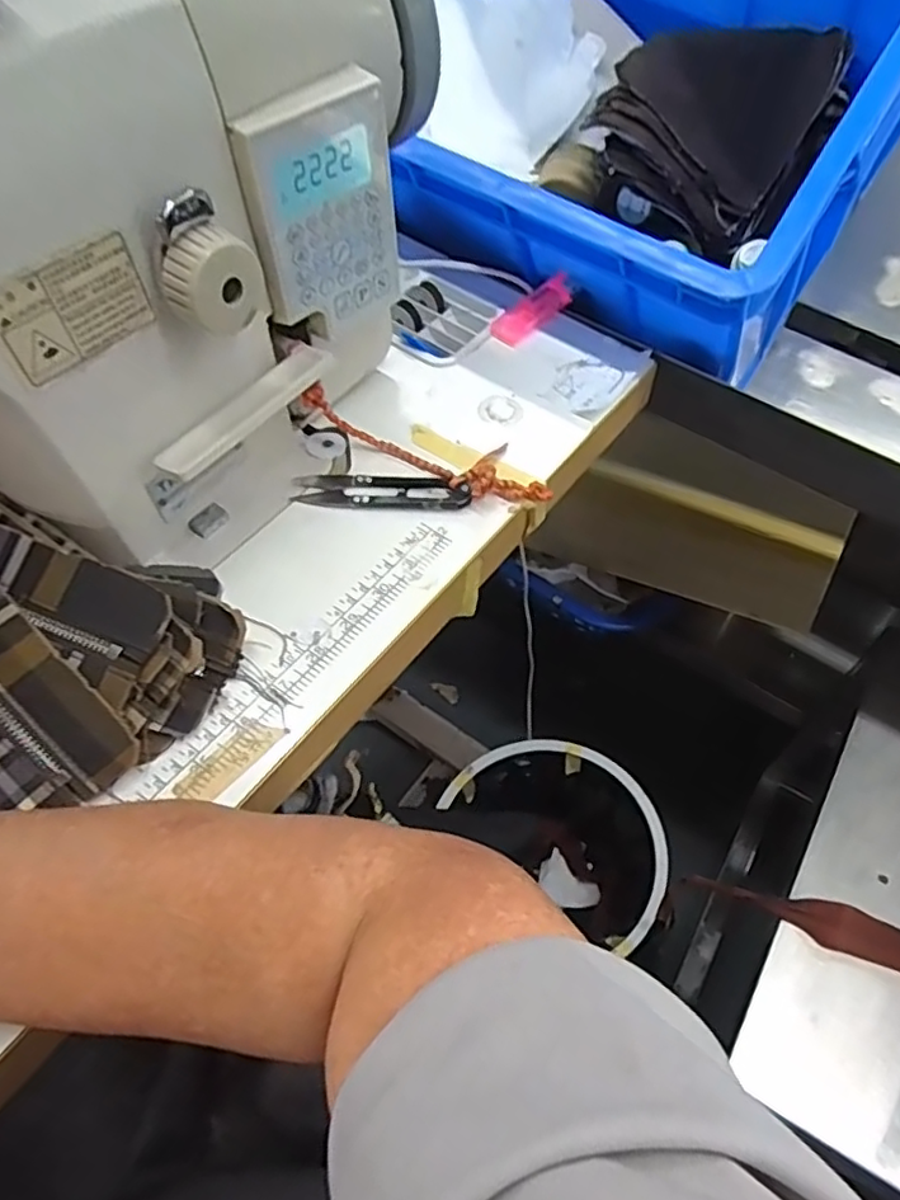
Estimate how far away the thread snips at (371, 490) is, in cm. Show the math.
Endpoints: (297, 490), (472, 494)
Real size ≈ 10.3 cm
Size in the image = sqrt((472 - 297)^2 + (494 - 490)^2) = 175 px
Focal length ≈ 720 px
Depth = focal length * real size / size in the image = 720 * 10.3 / 175 = 42.4 cm
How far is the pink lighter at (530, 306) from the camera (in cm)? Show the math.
Endpoints: (495, 340), (569, 284)
Real size ≈ 6.6 cm
Size in the image = sqrt((569 - 495)^2 + (340 - 284)^2) = 93 px
Depth = focal length * real size / size in the image = 720 * 6.6 / 93 = 51.1 cm
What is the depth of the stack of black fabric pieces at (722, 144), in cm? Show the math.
Endpoints: (592, 118), (842, 116)
Real size ≈ 18.7 cm
Size in the image = sqrt((842 - 592)^2 + (118 - 116)^2) = 250 px
Depth = focal length * real size / size in the image = 720 * 18.7 / 250 = 53.9 cm
